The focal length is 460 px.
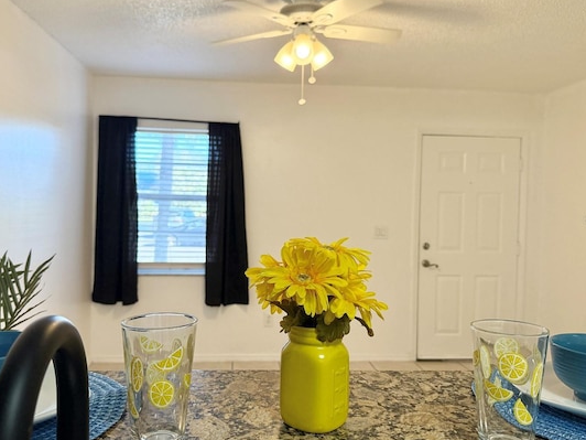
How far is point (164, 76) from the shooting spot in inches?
145

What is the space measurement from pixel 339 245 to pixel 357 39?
1782 millimetres

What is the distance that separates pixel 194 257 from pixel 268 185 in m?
0.88

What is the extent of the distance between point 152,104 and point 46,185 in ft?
4.19

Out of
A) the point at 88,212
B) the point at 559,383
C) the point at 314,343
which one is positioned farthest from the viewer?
the point at 88,212

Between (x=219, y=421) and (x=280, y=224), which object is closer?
(x=219, y=421)

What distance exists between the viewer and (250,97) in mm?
3871

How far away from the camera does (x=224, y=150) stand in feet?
12.4

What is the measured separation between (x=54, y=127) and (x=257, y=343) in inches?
91.7

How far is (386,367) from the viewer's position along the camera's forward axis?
12.9 ft

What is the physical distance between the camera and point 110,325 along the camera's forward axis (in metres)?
3.81

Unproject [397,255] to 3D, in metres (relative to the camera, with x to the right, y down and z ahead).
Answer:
(0.91, 0.31, 4.05)

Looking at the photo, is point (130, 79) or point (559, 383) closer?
point (559, 383)

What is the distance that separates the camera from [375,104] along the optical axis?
3985 millimetres

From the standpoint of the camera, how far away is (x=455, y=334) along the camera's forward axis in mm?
4119

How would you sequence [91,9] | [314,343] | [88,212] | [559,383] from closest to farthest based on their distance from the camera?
[314,343] < [559,383] < [91,9] < [88,212]

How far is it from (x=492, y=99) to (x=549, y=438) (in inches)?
150

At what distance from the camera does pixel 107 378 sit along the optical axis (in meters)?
0.97

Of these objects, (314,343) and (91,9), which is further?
(91,9)

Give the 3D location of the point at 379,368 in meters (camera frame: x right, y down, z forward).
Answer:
(0.72, 1.24, 3.87)

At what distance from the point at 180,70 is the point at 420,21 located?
1832mm

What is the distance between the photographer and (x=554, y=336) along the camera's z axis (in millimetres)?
927

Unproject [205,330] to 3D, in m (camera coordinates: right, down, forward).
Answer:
(-0.75, 0.95, 3.91)
